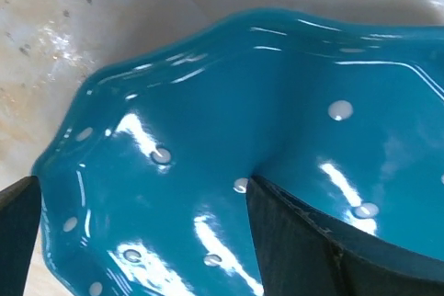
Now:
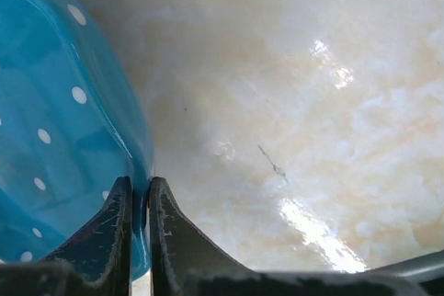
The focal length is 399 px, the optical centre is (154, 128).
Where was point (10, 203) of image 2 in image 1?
hidden
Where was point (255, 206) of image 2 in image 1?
hidden
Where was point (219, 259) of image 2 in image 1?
on the gripper
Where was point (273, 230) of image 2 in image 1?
hidden
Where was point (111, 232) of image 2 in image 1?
on the gripper
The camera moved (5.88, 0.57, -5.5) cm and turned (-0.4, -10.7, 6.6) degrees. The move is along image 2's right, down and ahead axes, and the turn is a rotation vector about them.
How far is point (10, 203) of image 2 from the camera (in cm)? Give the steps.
Same point in image 1: hidden, so can't triangulate
Depth by eye ≈ 22.8 cm
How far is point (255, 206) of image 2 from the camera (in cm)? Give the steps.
Same point in image 1: hidden, so can't triangulate
Depth by eye ≈ 21.7 cm
